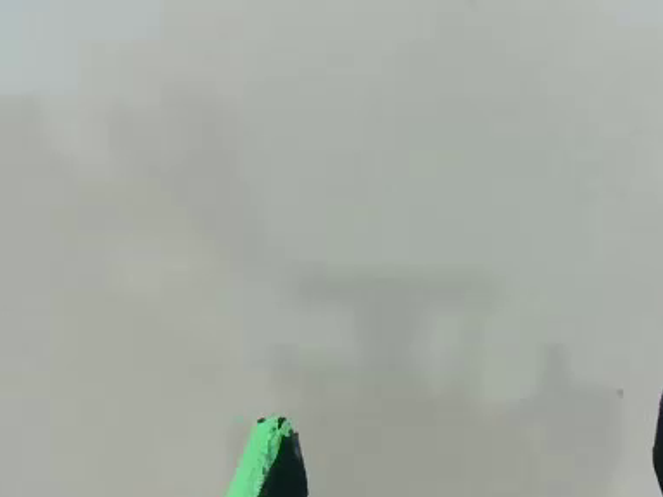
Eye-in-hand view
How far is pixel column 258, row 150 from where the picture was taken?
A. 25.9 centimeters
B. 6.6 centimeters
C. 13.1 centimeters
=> A
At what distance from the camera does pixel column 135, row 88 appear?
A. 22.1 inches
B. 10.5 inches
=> B
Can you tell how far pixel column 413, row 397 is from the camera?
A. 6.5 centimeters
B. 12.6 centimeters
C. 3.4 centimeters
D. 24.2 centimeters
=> D
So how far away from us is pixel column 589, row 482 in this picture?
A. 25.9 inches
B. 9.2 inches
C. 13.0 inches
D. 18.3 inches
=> B
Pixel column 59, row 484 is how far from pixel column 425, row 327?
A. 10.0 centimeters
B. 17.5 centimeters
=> B
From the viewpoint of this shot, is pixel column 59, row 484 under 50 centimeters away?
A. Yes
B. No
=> A
